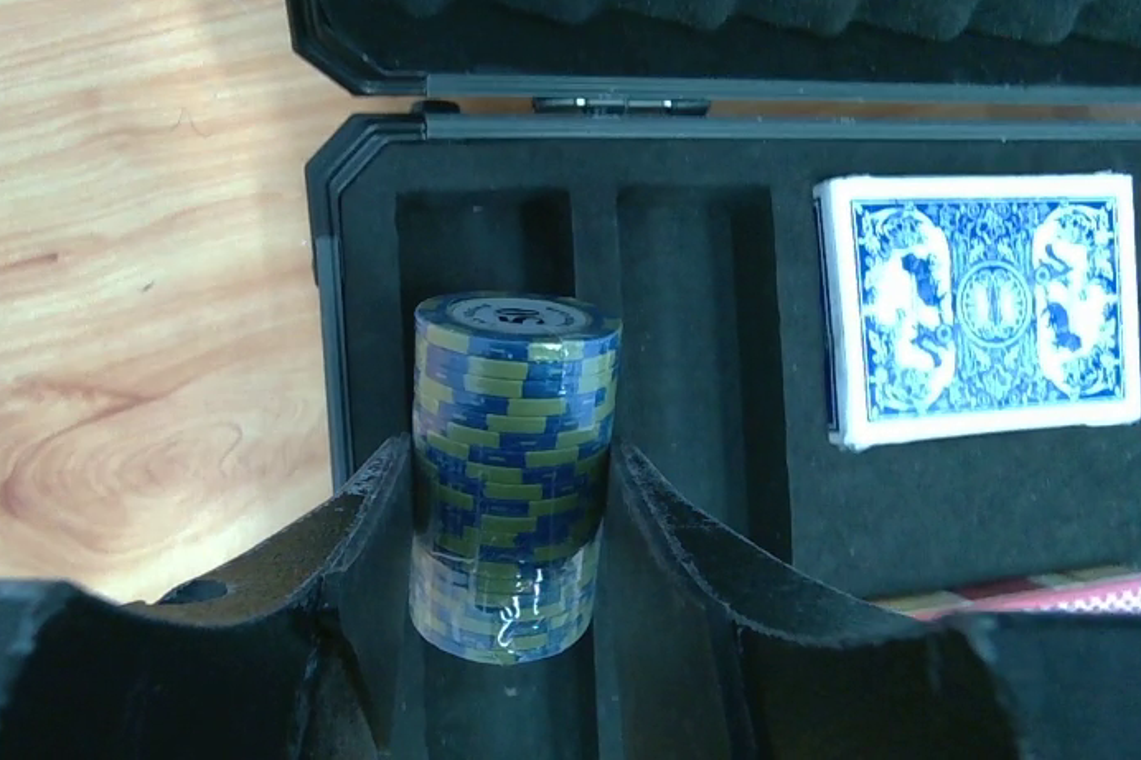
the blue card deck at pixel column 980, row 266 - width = 65 mm.
